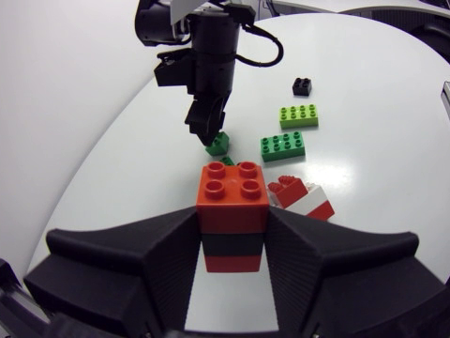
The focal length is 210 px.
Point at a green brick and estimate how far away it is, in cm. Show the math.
Position in the image: (281, 145)
Opposite edges: (261, 150), (303, 142)
Span in pixels = sqrt((303 - 261)^2 + (150 - 142)^2) = 43 px
Physical span: about 6.1 cm
Distance from the camera = focal length * physical span / span in pixels = 210 * 6.1 / 43 = 29.8 cm
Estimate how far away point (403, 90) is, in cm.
29.9
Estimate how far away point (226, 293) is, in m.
0.21
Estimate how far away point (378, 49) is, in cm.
40.3
